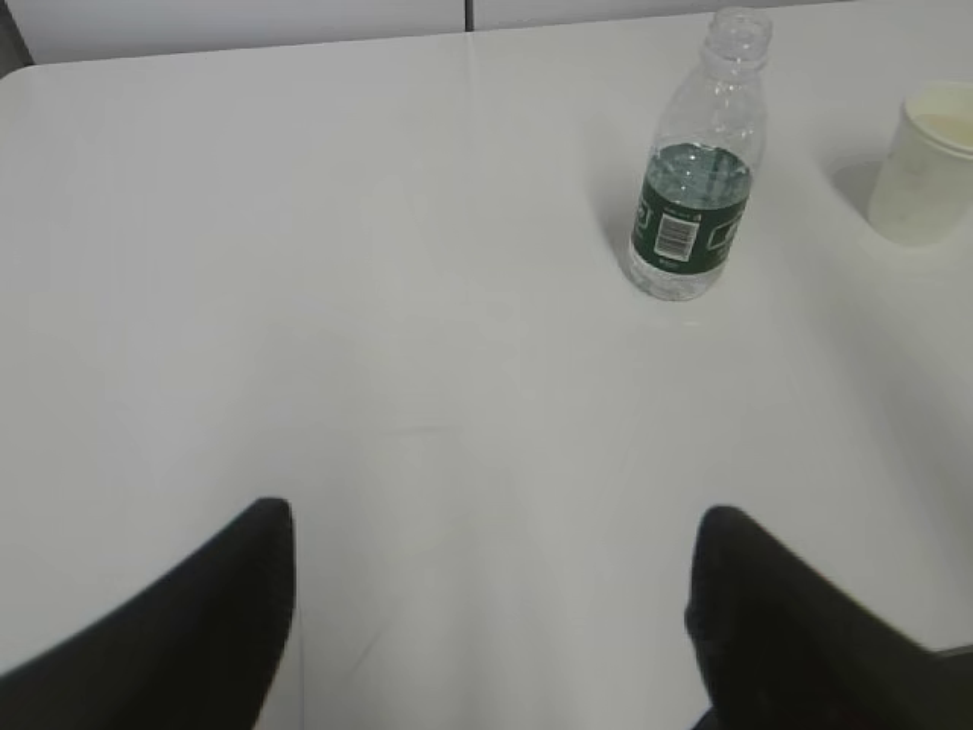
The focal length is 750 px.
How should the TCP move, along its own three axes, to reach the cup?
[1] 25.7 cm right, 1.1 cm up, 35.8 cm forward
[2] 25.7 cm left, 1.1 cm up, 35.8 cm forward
1
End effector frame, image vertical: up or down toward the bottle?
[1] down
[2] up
2
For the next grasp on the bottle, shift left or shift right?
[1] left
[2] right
2
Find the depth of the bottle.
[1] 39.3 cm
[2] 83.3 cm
1
